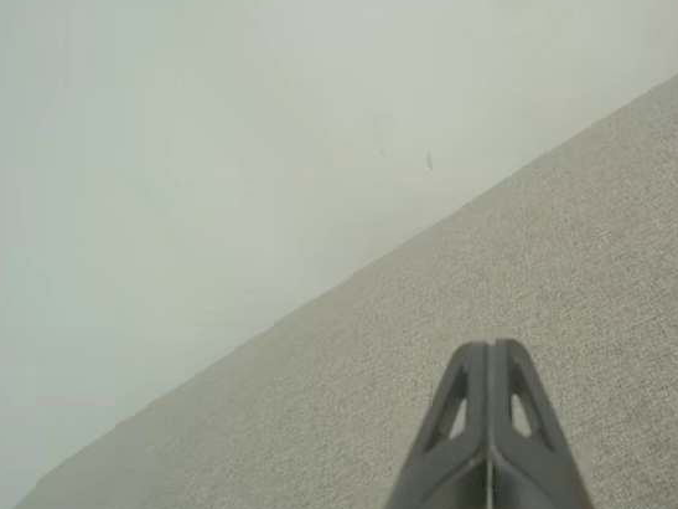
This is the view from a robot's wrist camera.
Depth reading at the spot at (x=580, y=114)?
The spot at (x=580, y=114) appears at a camera distance of 0.582 m.
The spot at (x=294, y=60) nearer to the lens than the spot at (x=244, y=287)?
Yes.
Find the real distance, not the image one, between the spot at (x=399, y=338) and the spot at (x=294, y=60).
The distance of the spot at (x=399, y=338) from the spot at (x=294, y=60) is about 0.365 m.
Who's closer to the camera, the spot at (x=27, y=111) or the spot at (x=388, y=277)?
Out of the spot at (x=27, y=111) and the spot at (x=388, y=277), closest to the camera is the spot at (x=388, y=277).
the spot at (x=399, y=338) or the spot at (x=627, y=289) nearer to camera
Of the spot at (x=399, y=338) and the spot at (x=627, y=289), the one in front from the camera's view is the spot at (x=627, y=289).
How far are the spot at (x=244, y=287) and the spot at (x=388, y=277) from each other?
The direct distance between the spot at (x=244, y=287) and the spot at (x=388, y=277) works out to 0.339 m.
